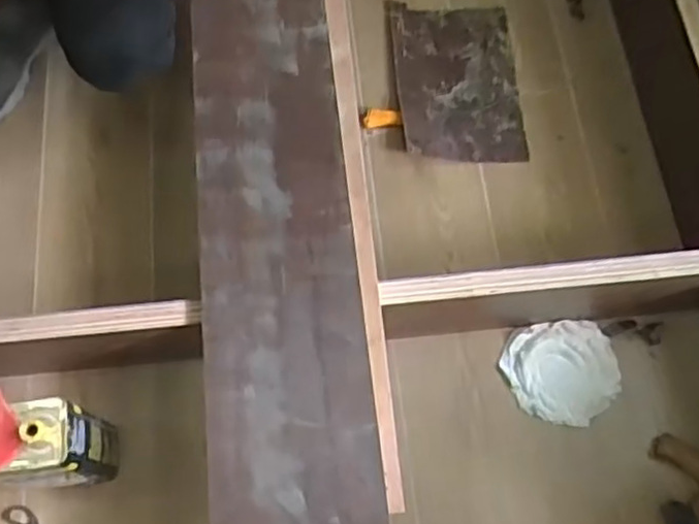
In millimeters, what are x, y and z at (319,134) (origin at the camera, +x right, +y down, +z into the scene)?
(-46, -195, 1095)

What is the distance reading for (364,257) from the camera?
102.5 cm

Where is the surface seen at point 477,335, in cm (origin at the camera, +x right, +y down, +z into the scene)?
(21.1, 12.2, 119.6)

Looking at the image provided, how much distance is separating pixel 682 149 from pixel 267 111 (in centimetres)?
66.1

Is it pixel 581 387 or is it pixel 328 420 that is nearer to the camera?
pixel 328 420

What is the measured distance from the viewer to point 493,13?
1409 millimetres

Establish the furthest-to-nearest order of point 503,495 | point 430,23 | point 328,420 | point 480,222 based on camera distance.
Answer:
1. point 430,23
2. point 480,222
3. point 503,495
4. point 328,420

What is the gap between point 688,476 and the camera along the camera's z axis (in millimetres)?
1121

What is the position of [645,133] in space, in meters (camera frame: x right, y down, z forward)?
(0.508, -0.221, 1.251)

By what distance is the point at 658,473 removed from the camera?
1.122 meters

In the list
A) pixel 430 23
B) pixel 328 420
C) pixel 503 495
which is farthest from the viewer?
pixel 430 23

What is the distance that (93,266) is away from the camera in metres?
1.258

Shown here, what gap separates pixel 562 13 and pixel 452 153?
0.387 m

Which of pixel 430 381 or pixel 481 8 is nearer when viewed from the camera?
pixel 430 381

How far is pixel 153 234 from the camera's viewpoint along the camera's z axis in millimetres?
1278

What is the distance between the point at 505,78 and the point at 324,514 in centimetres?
86.8

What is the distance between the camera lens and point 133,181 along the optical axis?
1310 millimetres

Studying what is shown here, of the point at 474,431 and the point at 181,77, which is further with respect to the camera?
the point at 181,77

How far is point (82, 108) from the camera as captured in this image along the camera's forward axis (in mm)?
1359

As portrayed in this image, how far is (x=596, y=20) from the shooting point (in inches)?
54.30

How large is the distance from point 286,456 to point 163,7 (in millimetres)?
709

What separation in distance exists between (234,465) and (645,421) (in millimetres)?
660

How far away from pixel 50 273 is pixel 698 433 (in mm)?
1125
